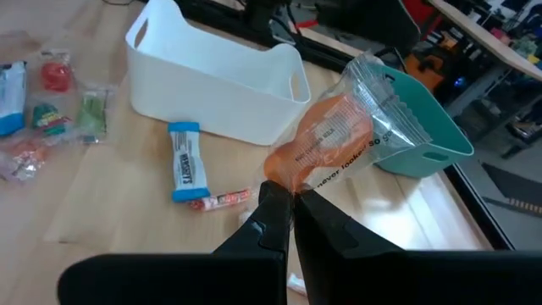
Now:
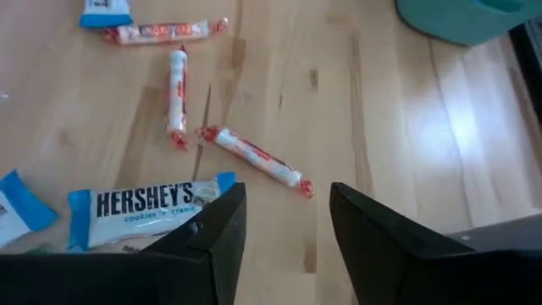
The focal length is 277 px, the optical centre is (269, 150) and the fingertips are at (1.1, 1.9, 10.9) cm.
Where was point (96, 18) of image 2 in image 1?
[184, 192]
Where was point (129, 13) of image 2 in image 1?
[207, 186]
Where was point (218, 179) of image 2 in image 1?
out of view
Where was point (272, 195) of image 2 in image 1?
out of view
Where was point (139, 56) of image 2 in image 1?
[215, 218]
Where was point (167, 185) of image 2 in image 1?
out of view
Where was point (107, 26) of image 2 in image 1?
[194, 198]
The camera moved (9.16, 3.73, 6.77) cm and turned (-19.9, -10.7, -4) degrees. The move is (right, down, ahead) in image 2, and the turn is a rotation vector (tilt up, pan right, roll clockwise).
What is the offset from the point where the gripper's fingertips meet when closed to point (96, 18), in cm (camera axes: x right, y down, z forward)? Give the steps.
In image 1: (184, 192)
Lens distortion: small
Without the rotation = (184, 192) rotated by (19.9, 10.7, 4) degrees = (239, 91)
Disparity in x = 239 - 96 = 143 px
Pixels from centre = 239 - 269 = -30 px
Depth = (focal length * move right - pixels from centre * move ahead) / disparity = (277 * 9.16 - (-30) * 6.77) / 143 = (2537.32 - (-203.1)) / 143 = 2740.42 / 143 = 19.2 cm
Right of the camera: about -12.2 cm
Down from the camera: about -9.3 cm
Offset = (right, down, depth) - fingertips = (-12.2, -9.3, 19.2) - (1.1, 1.9, 10.9) = (-13.3, -11.2, 8.3) cm
Between the fingers? no
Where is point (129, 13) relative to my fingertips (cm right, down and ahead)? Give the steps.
In image 1: (207, 186)
Lens distortion: small
Without the rotation = (207, 186) rotated by (19.9, 10.7, 4) degrees = (261, 86)
Disparity in x = 261 - 129 = 132 px
Pixels from centre = 261 - 269 = -8 px
Depth = (focal length * move right - pixels from centre * move ahead) / disparity = (277 * 9.16 - (-8) * 6.77) / 132 = (2537.32 - (-54.16)) / 132 = 2591.48 / 132 = 19.6 cm
Right of the camera: about -10.0 cm
Down from the camera: about -9.9 cm
Offset = (right, down, depth) - fingertips = (-10.0, -9.9, 19.6) - (1.1, 1.9, 10.9) = (-11.1, -11.8, 8.7) cm
Between the fingers? no
